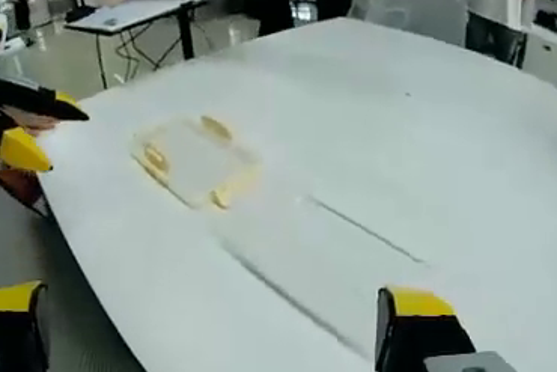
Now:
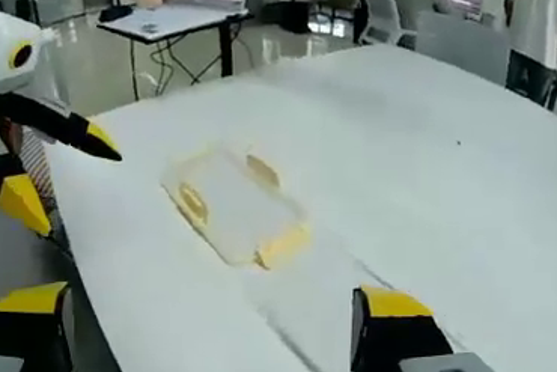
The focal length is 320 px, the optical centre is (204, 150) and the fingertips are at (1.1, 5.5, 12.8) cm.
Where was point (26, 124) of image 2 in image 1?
[3, 104]
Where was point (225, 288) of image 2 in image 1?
[187, 227]
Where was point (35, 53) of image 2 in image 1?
[5, 39]
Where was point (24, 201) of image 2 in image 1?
[24, 144]
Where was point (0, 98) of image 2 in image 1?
out of view
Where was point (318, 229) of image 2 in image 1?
[271, 174]
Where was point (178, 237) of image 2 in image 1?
[145, 192]
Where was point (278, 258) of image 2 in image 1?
[233, 198]
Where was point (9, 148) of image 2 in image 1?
out of view
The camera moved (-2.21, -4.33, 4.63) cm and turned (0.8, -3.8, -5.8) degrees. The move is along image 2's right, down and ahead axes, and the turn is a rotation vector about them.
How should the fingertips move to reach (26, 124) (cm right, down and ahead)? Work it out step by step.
Match in image 1: (3, 104)
Lens distortion: too large to triangulate
Estimated depth ≈ 27.5 cm
Right of the camera ≈ -17.2 cm
Down from the camera ≈ -2.6 cm
From the fingertips = (right, down, depth) - fingertips = (-17.2, -2.6, 27.5) - (1.1, 5.5, 12.8) = (-18.3, -8.1, 14.7) cm
Between the fingers? no
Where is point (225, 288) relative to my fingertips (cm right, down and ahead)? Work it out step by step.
Match in image 1: (187, 227)
Lens distortion: too large to triangulate
Estimated depth ≈ 26.8 cm
Right of the camera ≈ 1.9 cm
Down from the camera ≈ 12.4 cm
From the fingertips = (right, down, depth) - fingertips = (1.9, 12.4, 26.8) - (1.1, 5.5, 12.8) = (0.8, 6.9, 14.0) cm
Between the fingers? no
